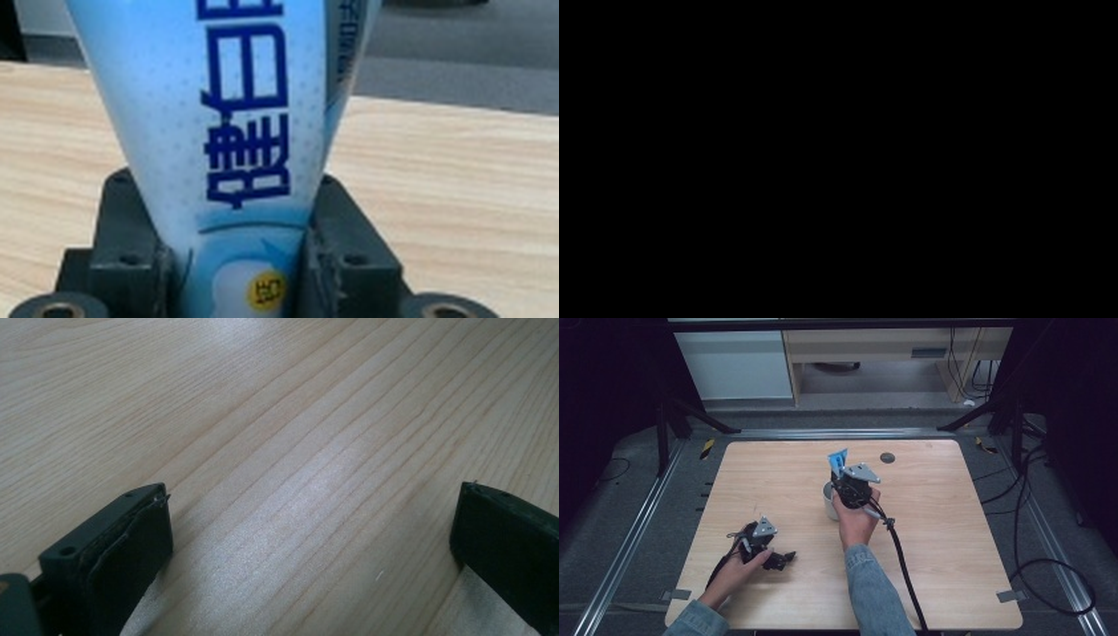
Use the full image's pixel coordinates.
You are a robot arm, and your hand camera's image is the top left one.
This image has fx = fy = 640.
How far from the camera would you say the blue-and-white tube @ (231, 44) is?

Its depth is about 2.9 in.

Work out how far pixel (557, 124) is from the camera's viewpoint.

14.8 in or so.

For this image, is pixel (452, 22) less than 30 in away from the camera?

Nope

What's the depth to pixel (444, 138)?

14.5 in, roughly.

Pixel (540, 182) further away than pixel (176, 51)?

Yep

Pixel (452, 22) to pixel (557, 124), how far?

Around 62.0 in.

